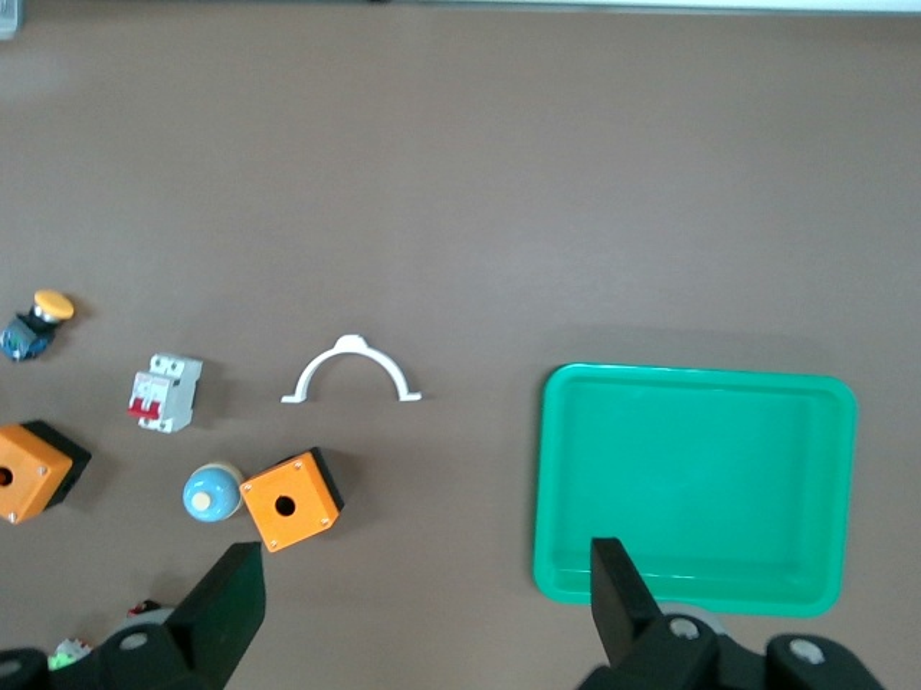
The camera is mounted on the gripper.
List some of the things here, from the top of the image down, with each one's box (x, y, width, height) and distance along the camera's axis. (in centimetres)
1. yellow push button switch: [35, 289, 40, 33]; 60.4 cm
2. white plastic handle: [281, 335, 141, 69]; 60.9 cm
3. white circuit breaker: [128, 354, 75, 80]; 56.5 cm
4. green plastic tray: [534, 364, 322, 253]; 61.9 cm
5. orange box: [0, 421, 91, 104]; 57.0 cm
6. orange box: [240, 448, 104, 104]; 56.6 cm
7. blue round knob: [183, 463, 60, 59]; 59.5 cm

